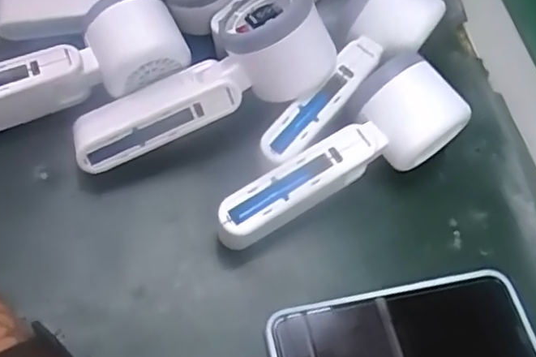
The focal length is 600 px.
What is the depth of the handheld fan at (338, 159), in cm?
36.1
